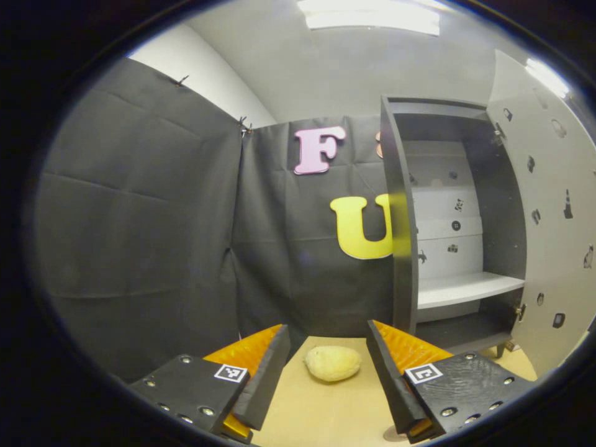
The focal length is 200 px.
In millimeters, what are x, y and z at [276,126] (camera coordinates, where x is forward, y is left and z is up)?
(237, 33, 146)

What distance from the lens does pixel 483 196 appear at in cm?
10.9

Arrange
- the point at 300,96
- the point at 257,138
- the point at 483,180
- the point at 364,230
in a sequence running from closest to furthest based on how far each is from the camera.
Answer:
the point at 483,180
the point at 364,230
the point at 257,138
the point at 300,96

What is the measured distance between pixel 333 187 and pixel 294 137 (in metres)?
0.093

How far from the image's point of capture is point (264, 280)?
19.2 cm

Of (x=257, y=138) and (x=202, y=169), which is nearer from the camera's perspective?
(x=202, y=169)

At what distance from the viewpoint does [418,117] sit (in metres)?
0.096

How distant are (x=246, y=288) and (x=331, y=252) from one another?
9.7 centimetres

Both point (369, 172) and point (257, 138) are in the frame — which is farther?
point (257, 138)

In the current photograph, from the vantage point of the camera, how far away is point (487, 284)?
79 mm

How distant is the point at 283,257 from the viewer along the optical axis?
0.191 m

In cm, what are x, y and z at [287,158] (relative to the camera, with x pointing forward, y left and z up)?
(21.6, 1.4, 8.5)

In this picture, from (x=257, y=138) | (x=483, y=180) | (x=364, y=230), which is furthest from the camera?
(x=257, y=138)

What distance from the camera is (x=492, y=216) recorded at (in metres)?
0.098

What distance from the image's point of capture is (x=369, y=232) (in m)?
0.175

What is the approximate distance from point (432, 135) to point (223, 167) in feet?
0.697

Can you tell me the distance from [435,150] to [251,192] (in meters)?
0.193

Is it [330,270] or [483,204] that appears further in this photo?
[330,270]

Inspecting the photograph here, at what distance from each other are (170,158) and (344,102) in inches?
19.65

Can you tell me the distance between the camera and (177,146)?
0.510 ft

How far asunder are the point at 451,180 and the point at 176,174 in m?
0.247

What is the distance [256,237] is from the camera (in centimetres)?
19.8

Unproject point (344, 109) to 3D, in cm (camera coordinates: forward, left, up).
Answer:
(48.3, -12.1, 38.2)
